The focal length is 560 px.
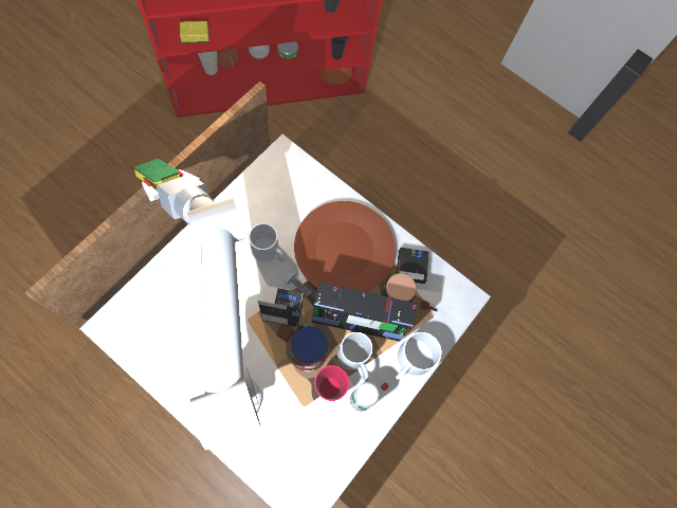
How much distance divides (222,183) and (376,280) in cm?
54.8

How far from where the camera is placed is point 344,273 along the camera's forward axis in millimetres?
1437

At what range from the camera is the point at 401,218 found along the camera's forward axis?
7.698ft

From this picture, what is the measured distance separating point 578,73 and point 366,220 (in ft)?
4.902

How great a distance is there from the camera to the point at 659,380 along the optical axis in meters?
2.194

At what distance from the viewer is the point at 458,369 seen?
214.8 centimetres

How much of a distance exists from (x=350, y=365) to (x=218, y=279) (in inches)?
17.93

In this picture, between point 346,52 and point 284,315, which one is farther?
point 346,52

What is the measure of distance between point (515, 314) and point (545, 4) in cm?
125.8

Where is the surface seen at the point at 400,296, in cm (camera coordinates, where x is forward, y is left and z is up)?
(132.7, -14.7, -10.1)

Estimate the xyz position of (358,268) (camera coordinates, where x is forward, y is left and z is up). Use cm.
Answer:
(144.5, -5.0, -3.7)

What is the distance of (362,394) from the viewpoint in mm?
1211

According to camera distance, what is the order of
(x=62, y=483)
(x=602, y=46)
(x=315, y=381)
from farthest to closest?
1. (x=602, y=46)
2. (x=62, y=483)
3. (x=315, y=381)

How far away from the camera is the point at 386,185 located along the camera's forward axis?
239.3cm

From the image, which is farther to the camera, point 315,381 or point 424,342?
point 424,342

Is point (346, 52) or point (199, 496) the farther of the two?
point (346, 52)

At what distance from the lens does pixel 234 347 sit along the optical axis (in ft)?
2.991

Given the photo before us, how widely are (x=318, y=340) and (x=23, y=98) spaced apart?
1940 millimetres

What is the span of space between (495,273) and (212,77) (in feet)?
4.596

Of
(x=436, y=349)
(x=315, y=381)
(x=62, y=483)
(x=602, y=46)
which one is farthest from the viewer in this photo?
(x=602, y=46)

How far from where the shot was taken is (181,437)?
1.992 metres

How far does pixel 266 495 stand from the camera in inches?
49.26

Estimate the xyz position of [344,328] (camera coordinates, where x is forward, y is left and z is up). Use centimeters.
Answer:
(138.3, -1.4, -18.4)
